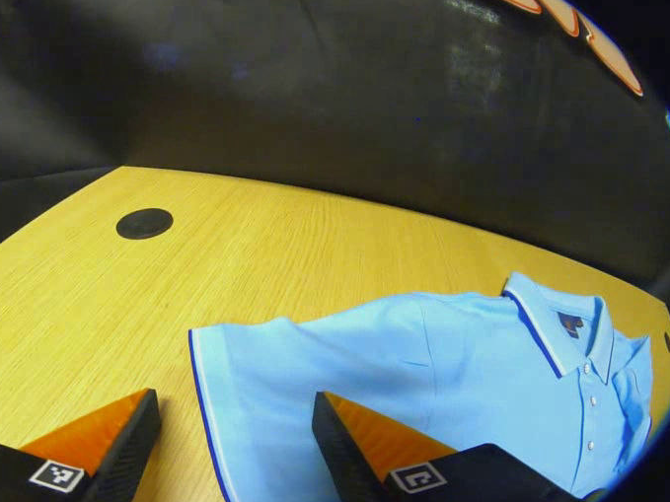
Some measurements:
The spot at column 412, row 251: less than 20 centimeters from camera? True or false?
false
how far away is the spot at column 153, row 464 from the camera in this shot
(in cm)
I'd estimate 8.8 centimeters.
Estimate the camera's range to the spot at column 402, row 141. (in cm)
About 27.6 centimeters from the camera.
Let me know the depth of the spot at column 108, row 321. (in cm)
The camera is 13.3 centimeters from the spot at column 108, row 321.
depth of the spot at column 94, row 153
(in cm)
That's 27.8 centimeters.
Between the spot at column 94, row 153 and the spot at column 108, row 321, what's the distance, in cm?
Straight line: 28.1 centimeters.
